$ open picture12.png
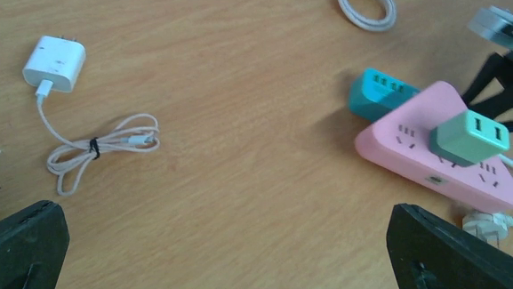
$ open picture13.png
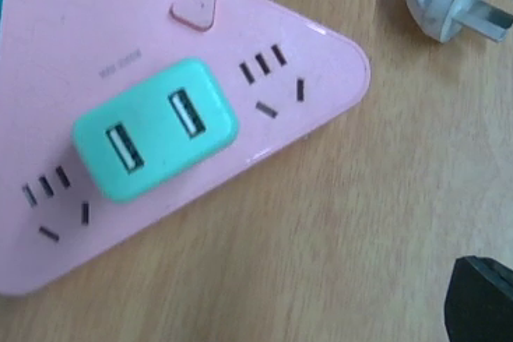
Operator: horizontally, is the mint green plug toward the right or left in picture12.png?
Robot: Right
